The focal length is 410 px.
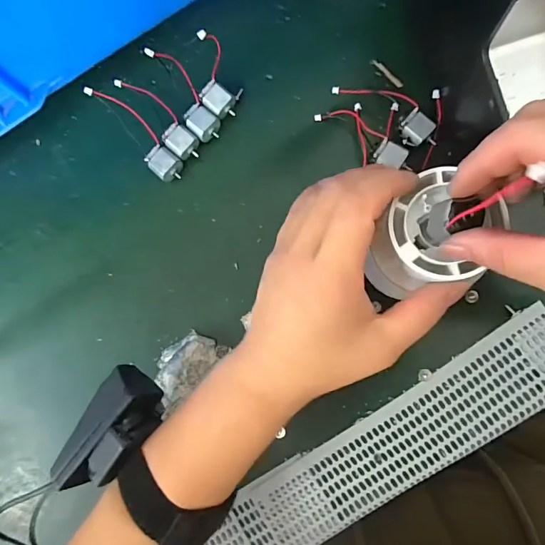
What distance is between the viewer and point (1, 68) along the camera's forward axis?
271 millimetres

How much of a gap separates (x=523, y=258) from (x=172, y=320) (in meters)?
0.23

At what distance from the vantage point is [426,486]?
1.016ft

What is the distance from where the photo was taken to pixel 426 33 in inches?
10.50

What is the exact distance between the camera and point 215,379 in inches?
8.84

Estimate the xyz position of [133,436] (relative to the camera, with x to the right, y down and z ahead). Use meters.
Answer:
(-0.076, 0.090, 0.223)

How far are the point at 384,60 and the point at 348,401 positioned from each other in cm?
24.0

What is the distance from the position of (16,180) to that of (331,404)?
0.30 meters

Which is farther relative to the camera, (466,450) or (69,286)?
(69,286)

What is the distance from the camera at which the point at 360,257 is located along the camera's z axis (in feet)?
0.58

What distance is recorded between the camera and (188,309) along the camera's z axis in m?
0.30

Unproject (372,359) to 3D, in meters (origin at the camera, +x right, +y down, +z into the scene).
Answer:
(0.049, 0.043, 0.199)

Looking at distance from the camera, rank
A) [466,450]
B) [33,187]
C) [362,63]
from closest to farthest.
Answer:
[466,450], [362,63], [33,187]

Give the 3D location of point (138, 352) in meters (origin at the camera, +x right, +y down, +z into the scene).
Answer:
(-0.098, 0.058, 0.298)

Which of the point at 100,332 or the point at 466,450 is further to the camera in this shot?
the point at 100,332

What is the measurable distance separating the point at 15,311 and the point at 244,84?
245 millimetres

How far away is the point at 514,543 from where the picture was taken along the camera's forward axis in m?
0.27

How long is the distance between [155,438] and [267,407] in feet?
0.24

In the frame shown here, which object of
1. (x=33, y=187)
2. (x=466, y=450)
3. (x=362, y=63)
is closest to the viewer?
(x=466, y=450)

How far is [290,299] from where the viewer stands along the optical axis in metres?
0.20

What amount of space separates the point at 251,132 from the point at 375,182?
5.87 inches

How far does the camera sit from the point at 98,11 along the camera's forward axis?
269mm
